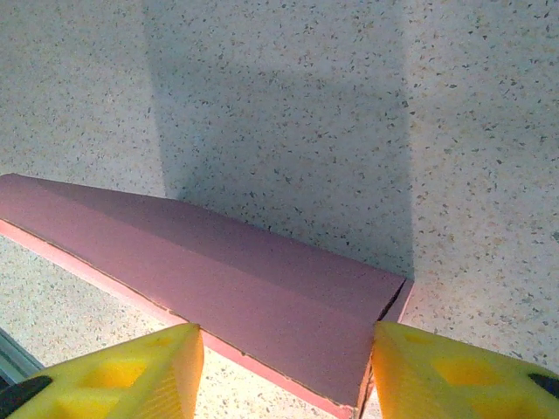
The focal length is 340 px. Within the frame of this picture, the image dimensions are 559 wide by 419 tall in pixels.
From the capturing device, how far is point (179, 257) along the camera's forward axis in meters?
0.143

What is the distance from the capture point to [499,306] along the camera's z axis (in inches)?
7.53

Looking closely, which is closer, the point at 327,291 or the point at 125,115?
the point at 327,291

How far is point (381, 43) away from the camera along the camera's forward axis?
0.732 ft

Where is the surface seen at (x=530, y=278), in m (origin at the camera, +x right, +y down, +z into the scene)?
(0.137, 0.036, 0.185)

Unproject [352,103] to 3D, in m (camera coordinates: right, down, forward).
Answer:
(0.048, -0.074, 0.231)

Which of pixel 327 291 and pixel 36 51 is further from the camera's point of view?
pixel 36 51

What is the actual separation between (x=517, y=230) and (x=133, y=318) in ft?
1.012

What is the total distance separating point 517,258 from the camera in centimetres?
18.8

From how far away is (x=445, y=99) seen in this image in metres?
0.206

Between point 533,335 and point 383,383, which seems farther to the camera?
point 533,335

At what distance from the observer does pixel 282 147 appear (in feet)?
0.828

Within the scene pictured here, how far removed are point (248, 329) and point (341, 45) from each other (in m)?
0.205

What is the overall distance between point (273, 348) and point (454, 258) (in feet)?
0.481

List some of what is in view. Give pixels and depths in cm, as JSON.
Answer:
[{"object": "paper box", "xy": [227, 279], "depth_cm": 13.5}]

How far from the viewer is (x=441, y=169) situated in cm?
20.6

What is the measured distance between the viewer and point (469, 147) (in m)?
0.200

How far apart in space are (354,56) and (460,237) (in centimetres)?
13.7
